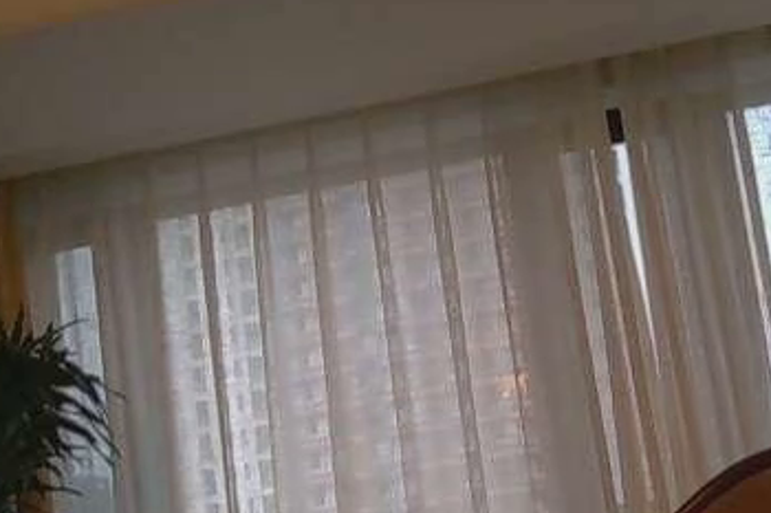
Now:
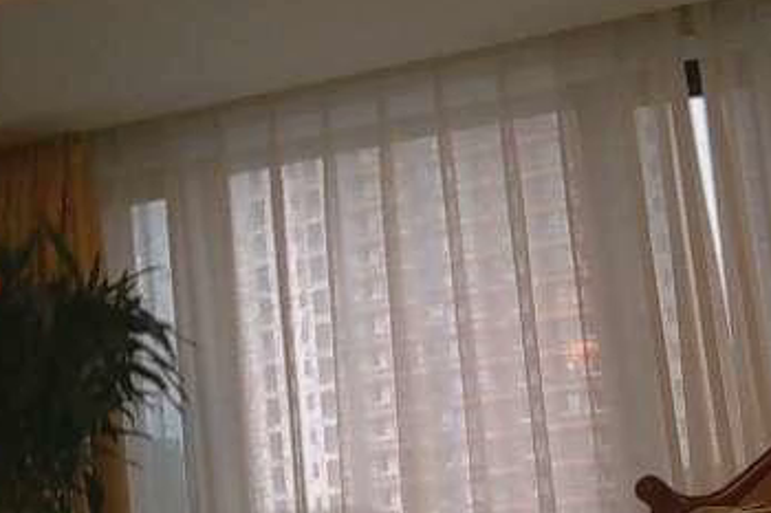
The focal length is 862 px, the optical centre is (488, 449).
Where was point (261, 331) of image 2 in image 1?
[192, 374]
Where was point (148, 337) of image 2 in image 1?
[76, 391]
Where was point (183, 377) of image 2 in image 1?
[113, 430]
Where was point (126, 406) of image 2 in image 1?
[53, 461]
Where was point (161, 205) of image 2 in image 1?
[87, 253]
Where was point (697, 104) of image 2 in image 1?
[619, 149]
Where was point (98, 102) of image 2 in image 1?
[19, 151]
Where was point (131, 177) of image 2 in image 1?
[54, 225]
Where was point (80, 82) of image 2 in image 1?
[0, 132]
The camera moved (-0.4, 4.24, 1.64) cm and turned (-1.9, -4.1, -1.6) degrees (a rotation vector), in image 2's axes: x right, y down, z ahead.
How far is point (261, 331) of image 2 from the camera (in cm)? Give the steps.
Same point in image 1: (192, 374)
Lens distortion: small
With the camera's turn undone = (192, 374) rotated by (1.9, 4.1, 1.6) degrees = (261, 340)
Parallax in y = 340 - 331 = 9 px, too small to triangulate
Depth by eye ~ 277.3 cm
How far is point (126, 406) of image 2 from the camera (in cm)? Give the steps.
Same point in image 1: (53, 461)
Lens distortion: small
With the camera's turn undone = (53, 461) rotated by (1.9, 4.1, 1.6) degrees = (128, 422)
Parallax in y = 422 - 406 = 16 px
Pixels from centre = 422 - 449 = -27 px
Depth = (focal length * move down - pixels from centre * move ahead) / parallax = (862 * 4.24 - (-27) * 1.64) / 16 = (3654.88 - (-44.28)) / 16 = 3699.16 / 16 = 231.2 cm
